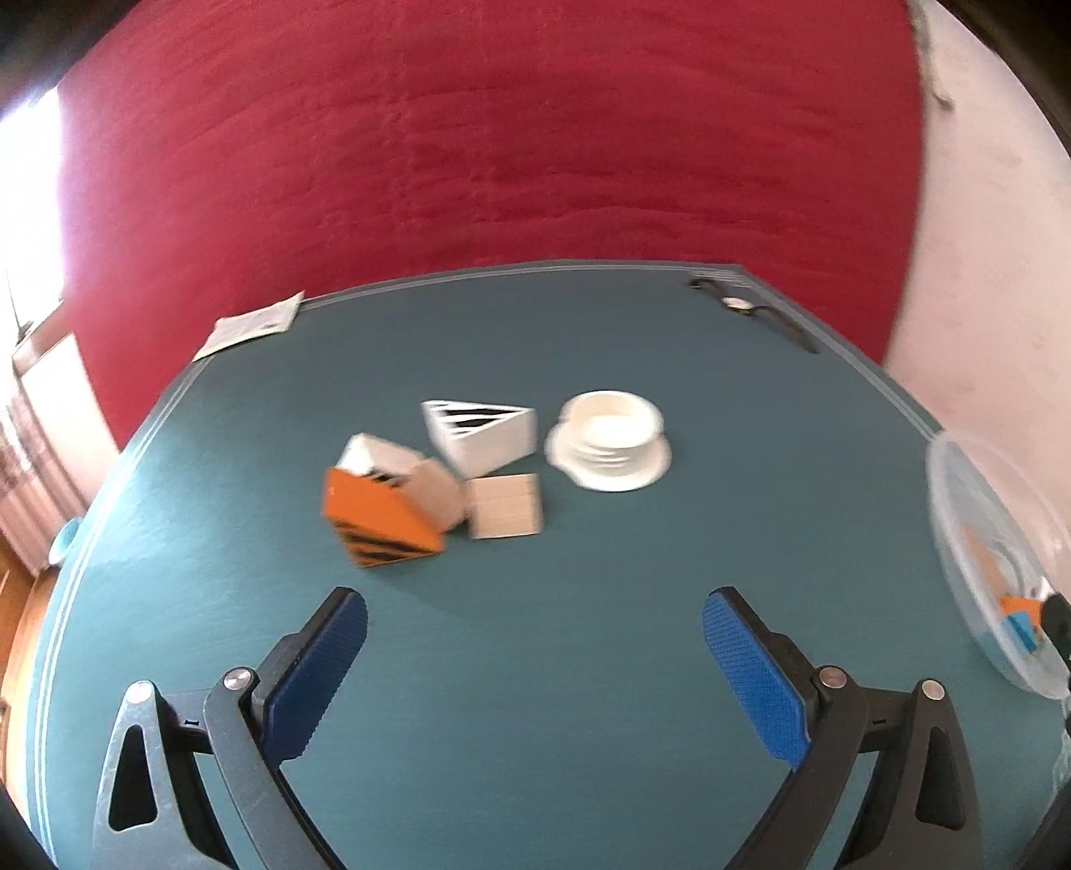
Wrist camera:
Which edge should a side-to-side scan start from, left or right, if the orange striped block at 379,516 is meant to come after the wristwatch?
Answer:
Right
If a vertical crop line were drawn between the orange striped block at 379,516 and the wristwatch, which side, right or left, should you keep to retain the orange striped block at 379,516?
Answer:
Left
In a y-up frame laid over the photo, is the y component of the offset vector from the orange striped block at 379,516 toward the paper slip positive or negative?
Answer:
Positive
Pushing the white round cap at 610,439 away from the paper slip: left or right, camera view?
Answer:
Right
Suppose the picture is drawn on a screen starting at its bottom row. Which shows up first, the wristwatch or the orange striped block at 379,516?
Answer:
The orange striped block
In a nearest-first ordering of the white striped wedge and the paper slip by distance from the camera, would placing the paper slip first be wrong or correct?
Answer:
Wrong
